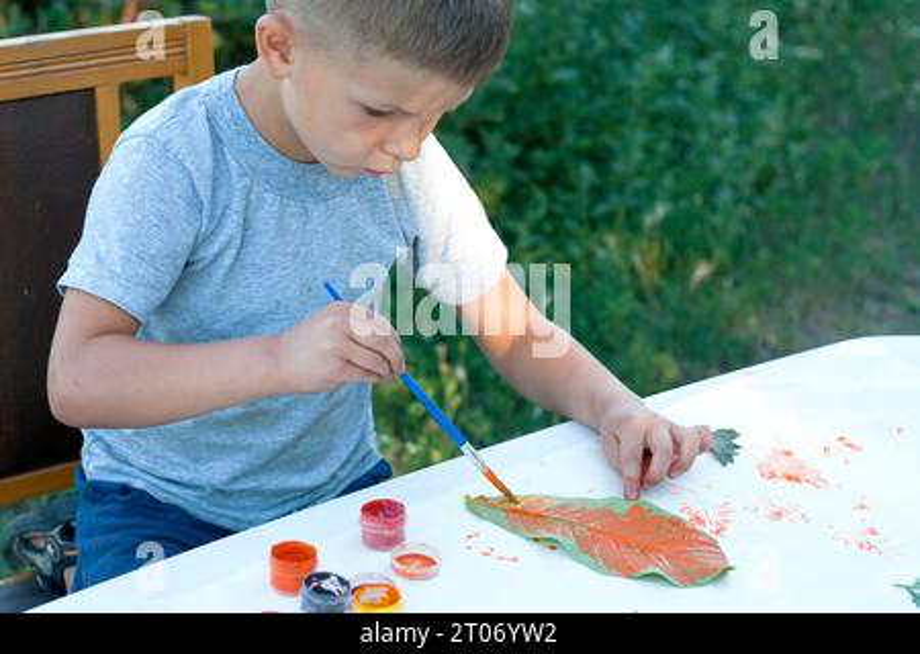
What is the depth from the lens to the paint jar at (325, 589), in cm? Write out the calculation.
Edges: (300, 593), (351, 593)
Actual size parallel to the image plane ≈ 3.8 cm
Size in the image = 351 - 300 = 51 px
Focal length ≈ 1470 px
Distance = focal length · actual size / size in the image = 1470 · 3.8 / 51 = 109.5 cm
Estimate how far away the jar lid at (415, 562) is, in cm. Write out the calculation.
Edges: (390, 562), (440, 562)
Actual size parallel to the image plane ≈ 4.0 cm
Size in the image = 440 - 390 = 50 px
Distance = focal length · actual size / size in the image = 1470 · 4.0 / 50 = 117.6 cm
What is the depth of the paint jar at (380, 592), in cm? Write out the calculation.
Edges: (351, 592), (402, 592)
Actual size parallel to the image plane ≈ 3.8 cm
Size in the image = 402 - 351 = 51 px
Distance = focal length · actual size / size in the image = 1470 · 3.8 / 51 = 109.5 cm
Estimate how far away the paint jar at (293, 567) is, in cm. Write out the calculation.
Edges: (293, 539), (293, 595)
Actual size parallel to the image plane ≈ 4.3 cm
Size in the image = 595 - 539 = 56 px
Distance = focal length · actual size / size in the image = 1470 · 4.3 / 56 = 112.9 cm
